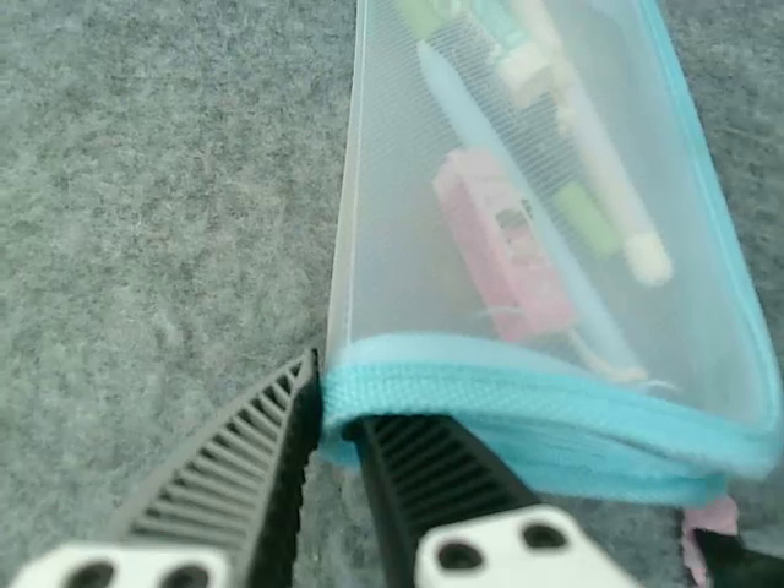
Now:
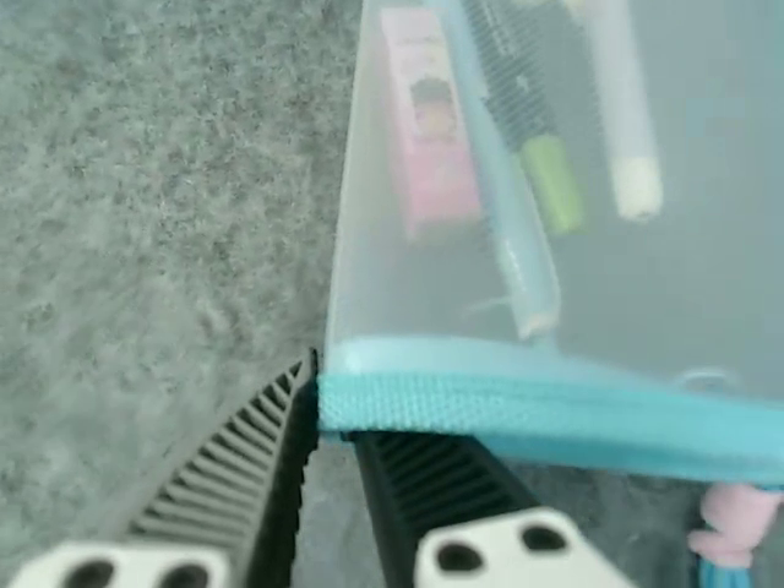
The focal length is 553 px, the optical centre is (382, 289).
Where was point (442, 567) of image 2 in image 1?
on the gripper
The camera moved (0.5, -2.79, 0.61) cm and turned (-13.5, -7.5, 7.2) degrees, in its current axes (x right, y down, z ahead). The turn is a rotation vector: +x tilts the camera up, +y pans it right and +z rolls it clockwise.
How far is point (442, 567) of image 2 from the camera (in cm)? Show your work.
Match in image 1: it moves with the camera, so can't triangulate
Depth by eye ≈ 6.7 cm
